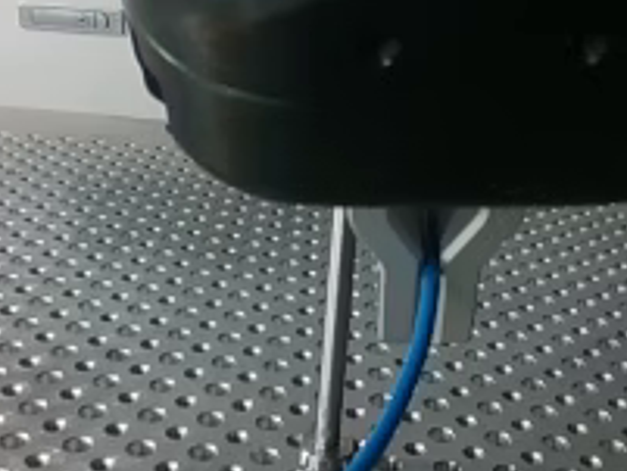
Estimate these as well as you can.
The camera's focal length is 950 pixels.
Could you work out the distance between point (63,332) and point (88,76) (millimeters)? 800mm.
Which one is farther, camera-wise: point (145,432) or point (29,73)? Point (29,73).
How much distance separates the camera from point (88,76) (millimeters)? 1125mm.
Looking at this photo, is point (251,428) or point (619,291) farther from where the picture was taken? Point (619,291).
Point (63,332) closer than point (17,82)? Yep.
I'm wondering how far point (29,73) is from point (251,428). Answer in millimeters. 899mm.
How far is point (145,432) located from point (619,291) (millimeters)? 247mm.
